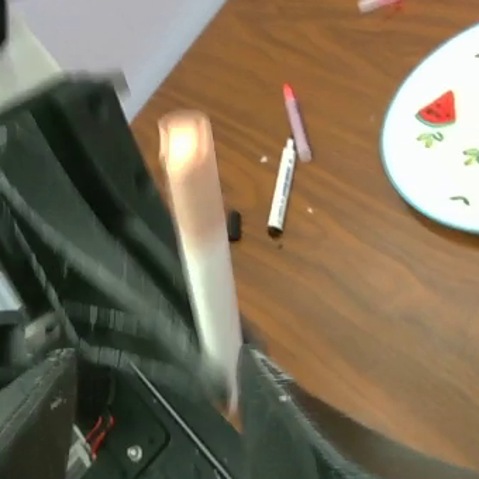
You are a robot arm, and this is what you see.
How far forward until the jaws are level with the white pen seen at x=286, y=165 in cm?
about 36.0cm

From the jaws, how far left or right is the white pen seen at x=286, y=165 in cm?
12.5cm right

